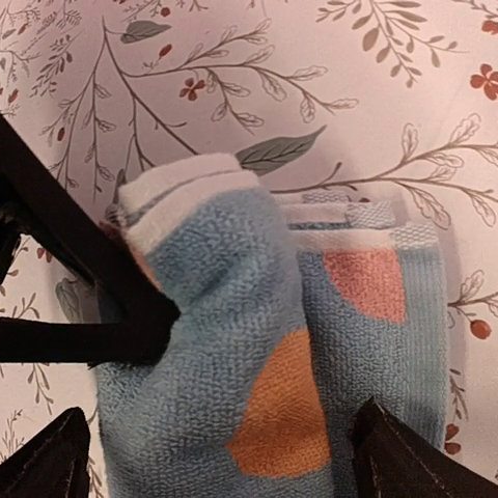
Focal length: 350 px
Q: how much do i slide the jaws over and up or down so they're lined up on the towel near x=223, y=419
Give it in millimetres. Leave out the unit. Positive means left and up.
A: 0, 16
Q: From the camera, how far is the towel near x=223, y=419 (millimetres)? Leave out the unit.
A: 79
